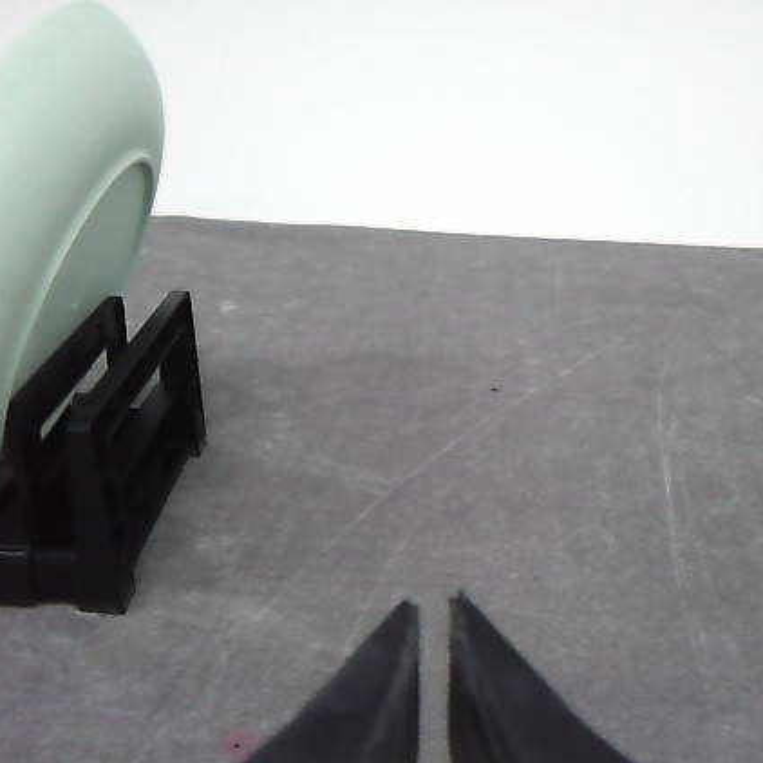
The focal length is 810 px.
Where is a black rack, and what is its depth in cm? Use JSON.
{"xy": [62, 532], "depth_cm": 29.9}
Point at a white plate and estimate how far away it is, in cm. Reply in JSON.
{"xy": [17, 226], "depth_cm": 22.4}
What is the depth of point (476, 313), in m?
0.56
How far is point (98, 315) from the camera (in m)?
0.30
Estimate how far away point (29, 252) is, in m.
0.23
